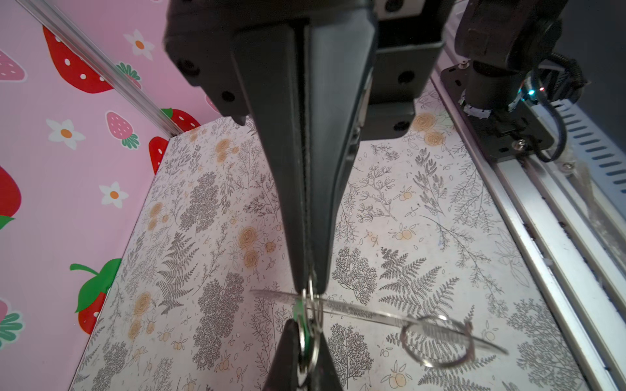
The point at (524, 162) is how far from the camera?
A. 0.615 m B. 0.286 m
B.
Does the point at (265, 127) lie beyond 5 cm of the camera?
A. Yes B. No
A.
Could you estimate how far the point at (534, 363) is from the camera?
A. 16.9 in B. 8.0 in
B.
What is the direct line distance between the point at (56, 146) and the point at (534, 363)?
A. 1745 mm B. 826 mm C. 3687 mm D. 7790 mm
B.
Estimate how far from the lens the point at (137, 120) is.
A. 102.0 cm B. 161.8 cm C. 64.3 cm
C.
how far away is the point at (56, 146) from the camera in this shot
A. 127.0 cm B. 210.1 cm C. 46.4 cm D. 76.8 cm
C.
